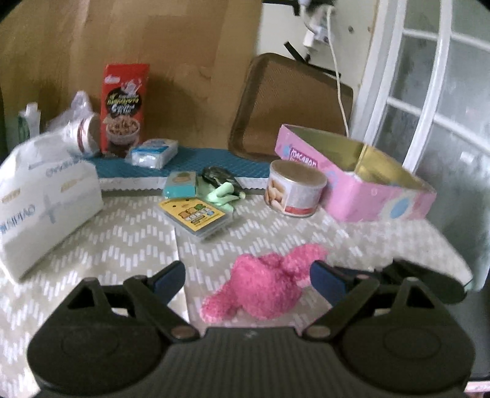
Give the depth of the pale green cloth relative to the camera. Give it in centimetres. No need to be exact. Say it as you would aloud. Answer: thirty centimetres
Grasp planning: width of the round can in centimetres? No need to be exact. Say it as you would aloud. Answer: eight centimetres
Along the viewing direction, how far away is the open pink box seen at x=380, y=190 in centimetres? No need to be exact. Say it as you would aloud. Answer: thirty-one centimetres
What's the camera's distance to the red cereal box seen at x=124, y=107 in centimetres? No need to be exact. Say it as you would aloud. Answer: thirty-four centimetres
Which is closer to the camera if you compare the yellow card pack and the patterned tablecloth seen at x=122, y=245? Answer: the patterned tablecloth
